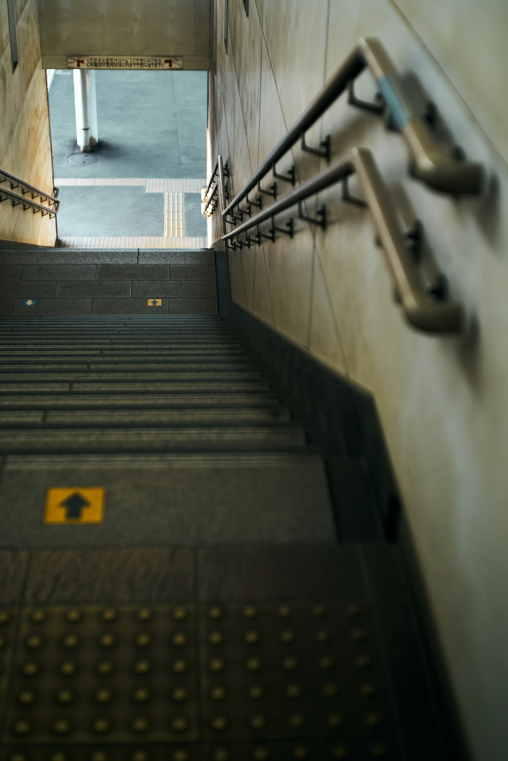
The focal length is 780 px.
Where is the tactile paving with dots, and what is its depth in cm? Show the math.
Pixel: (291, 674)
Opposite edges: (201, 662), (384, 689)
Apparent size = sqrt((384 - 201)^2 + (689 - 662)^2) = 185 px
Physical size ≈ 30.1 cm
Depth = focal length * physical size / apparent size = 780 * 30.1 / 185 = 126.9 cm
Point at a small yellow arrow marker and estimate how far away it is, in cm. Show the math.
Pixel: (74, 505)
Opposite edges: (44, 507), (103, 504)
Apparent size = sqrt((103 - 44)^2 + (507 - 504)^2) = 59 px
Physical size ≈ 11.3 cm
Depth = focal length * physical size / apparent size = 780 * 11.3 / 59 = 149.4 cm
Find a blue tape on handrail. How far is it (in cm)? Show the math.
Pixel: (397, 99)
Opposite edges: (385, 74), (408, 121)
Apparent size = sqrt((408 - 385)^2 + (121 - 74)^2) = 52 px
Physical size ≈ 8.4 cm
Depth = focal length * physical size / apparent size = 780 * 8.4 / 52 = 126.0 cm
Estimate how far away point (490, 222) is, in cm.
115.9
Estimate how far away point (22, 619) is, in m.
1.313
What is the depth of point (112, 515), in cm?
148.2
